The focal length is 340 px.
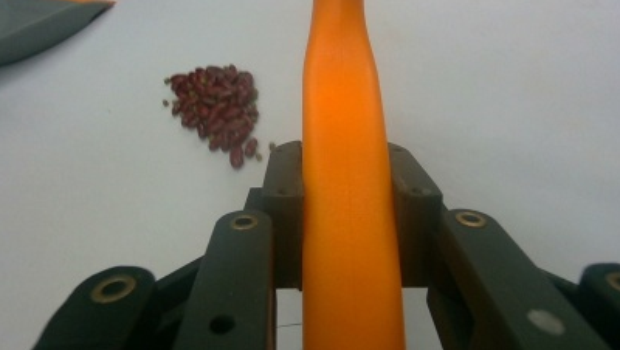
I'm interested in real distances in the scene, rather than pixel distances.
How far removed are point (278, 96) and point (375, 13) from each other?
118 mm

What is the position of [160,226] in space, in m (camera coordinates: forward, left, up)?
(0.204, 0.090, -0.031)

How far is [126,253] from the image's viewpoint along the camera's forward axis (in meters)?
0.198

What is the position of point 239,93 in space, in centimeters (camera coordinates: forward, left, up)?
(25.3, 5.3, 6.1)

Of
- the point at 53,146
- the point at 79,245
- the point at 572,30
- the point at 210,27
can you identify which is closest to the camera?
the point at 79,245

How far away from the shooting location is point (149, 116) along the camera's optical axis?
25.9 centimetres

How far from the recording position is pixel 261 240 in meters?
0.066

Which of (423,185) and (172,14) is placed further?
(172,14)

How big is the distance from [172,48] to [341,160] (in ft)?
0.946

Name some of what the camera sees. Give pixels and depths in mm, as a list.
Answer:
- handle [346,181]: 73 mm

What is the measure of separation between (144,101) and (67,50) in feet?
0.462

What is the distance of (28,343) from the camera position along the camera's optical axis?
0.586ft

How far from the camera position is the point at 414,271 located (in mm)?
78

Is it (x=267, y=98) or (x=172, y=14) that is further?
(x=172, y=14)

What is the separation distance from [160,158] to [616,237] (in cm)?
26.4

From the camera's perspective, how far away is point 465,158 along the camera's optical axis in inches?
7.67

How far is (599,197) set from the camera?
170 mm

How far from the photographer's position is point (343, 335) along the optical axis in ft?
0.220
